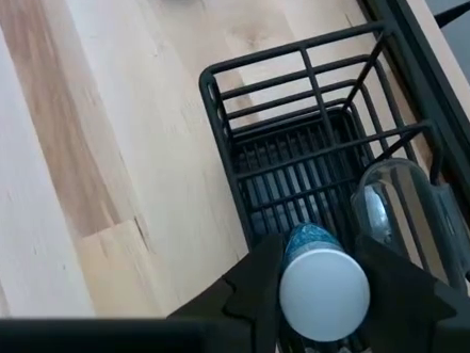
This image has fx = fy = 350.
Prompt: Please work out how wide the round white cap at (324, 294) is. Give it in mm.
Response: Something like 21 millimeters.

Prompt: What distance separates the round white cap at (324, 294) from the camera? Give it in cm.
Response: Approximately 7.9 centimeters.

